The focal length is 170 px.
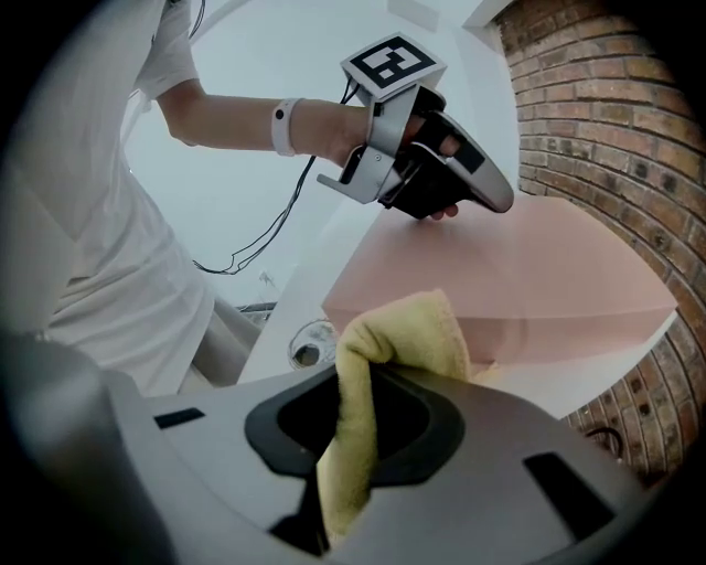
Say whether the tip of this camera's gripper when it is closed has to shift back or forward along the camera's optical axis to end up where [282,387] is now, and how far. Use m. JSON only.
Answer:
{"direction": "back", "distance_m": 0.041}

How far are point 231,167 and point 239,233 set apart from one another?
1.416 ft

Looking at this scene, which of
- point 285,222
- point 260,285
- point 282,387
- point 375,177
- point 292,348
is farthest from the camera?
point 260,285

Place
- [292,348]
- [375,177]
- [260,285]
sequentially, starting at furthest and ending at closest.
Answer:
1. [260,285]
2. [292,348]
3. [375,177]

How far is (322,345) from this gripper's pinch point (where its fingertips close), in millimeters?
67

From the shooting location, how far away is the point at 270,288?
1.25 m

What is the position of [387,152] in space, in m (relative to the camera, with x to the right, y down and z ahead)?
(0.025, -0.101, 0.112)

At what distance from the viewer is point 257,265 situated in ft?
3.72

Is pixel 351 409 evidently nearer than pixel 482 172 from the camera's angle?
Yes

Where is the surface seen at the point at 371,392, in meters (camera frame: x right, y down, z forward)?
(0.009, 0.065, 0.088)

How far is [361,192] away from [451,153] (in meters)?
0.08

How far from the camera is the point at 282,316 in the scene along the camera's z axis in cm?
22.6

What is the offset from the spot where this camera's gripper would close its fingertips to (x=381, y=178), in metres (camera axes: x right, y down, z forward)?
(0.029, -0.142, 0.025)

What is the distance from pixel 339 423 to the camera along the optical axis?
83 mm

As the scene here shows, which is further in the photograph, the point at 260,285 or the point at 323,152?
the point at 260,285

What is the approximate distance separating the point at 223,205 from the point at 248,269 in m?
0.50

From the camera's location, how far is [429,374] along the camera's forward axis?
8.0 cm

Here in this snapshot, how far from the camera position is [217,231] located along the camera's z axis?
1000 millimetres

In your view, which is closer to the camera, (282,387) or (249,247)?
(282,387)

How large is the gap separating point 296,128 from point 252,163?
0.93 metres

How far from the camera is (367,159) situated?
0.12 meters

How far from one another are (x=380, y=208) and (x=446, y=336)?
46.5cm

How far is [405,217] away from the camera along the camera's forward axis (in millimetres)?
209

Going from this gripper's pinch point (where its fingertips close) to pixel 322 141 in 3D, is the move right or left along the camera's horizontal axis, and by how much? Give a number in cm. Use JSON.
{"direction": "left", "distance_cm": 2.4}

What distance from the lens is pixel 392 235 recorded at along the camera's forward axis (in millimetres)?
180

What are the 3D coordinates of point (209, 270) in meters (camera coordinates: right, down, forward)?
(-1.336, -0.090, 1.241)

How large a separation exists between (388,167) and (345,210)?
46.7 cm
